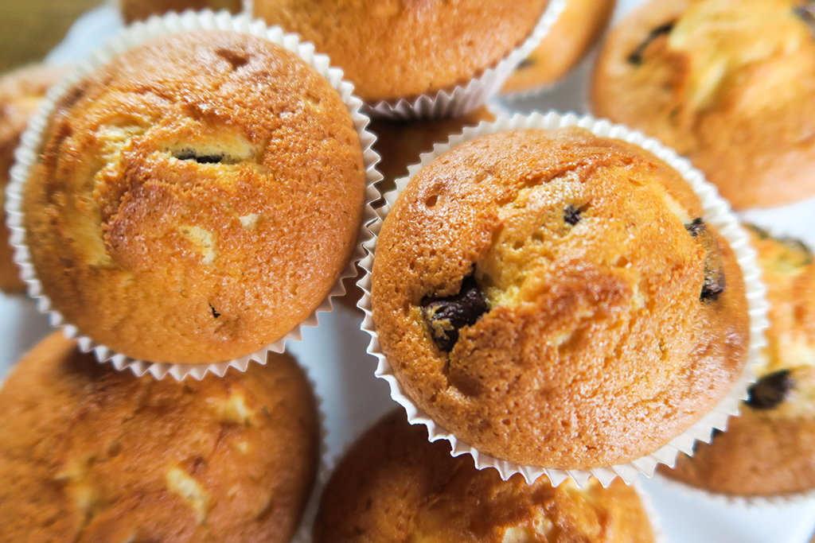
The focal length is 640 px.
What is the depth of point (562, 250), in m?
0.099
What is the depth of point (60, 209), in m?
0.116
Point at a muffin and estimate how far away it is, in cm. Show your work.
Location: (556, 300)
Endpoints: (380, 234), (742, 365)
Size in the image = sqrt((742 - 380)^2 + (365 - 234)^2) = 385 px
Real size ≈ 6.3 cm
Depth = focal length * real size / size in the image = 640 * 6.3 / 385 = 10.5 cm
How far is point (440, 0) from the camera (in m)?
0.132
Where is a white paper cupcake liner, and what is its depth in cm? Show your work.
Location: (710, 215)
Endpoints: (364, 319), (762, 294)
Size in the image = sqrt((762 - 364)^2 + (319 - 294)^2) = 399 px
Real size ≈ 7.7 cm
Depth = focal length * real size / size in the image = 640 * 7.7 / 399 = 12.4 cm
